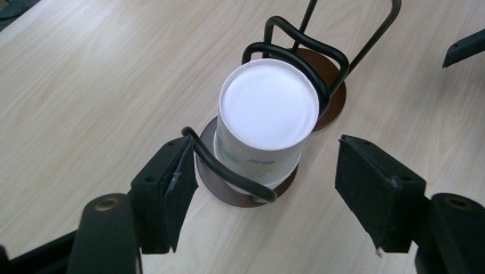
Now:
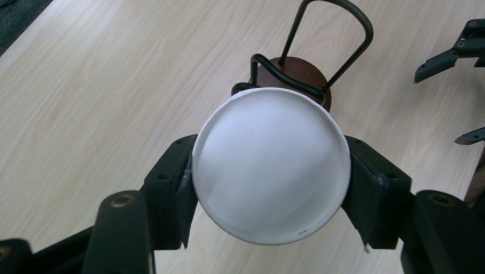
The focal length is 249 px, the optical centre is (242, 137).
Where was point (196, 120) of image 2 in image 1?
[198, 108]
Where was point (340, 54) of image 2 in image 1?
[354, 49]
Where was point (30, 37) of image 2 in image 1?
[31, 17]
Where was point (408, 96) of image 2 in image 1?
[429, 95]
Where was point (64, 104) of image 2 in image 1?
[57, 85]
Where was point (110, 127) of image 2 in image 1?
[104, 111]
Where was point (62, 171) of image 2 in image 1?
[44, 156]
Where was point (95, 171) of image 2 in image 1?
[82, 157]
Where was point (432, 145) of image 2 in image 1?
[458, 147]
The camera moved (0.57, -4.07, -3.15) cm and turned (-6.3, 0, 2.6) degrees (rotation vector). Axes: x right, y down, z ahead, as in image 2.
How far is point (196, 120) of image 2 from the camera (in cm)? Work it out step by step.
Match in image 1: (198, 108)
Lens distortion: small
With the camera's turn undone = (198, 108) rotated by (6.3, 0, -2.6) degrees = (195, 82)
Disparity in y = 82 − 120 = -38 px
Pixels from centre = 82 − 137 = -55 px
Depth = (focal length × move down − pixels from centre × move ahead) / disparity = (249 × (-4.07) − (-55) × (-3.15)) / (-38) = (-1013.43 − 173.25) / (-38) = -1186.68 / (-38) = 31.2 cm
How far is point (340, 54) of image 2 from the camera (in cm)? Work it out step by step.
Match in image 1: (354, 49)
Lens distortion: small
With the camera's turn undone = (354, 49) rotated by (6.3, 0, -2.6) degrees = (354, 11)
Disparity in y = 11 − 54 = -43 px
Pixels from centre = 11 − 137 = -126 px
Depth = (focal length × move down − pixels from centre × move ahead) / disparity = (249 × (-4.07) − (-126) × (-3.15)) / (-43) = (-1013.43 − 396.9) / (-43) = -1410.33 / (-43) = 32.8 cm
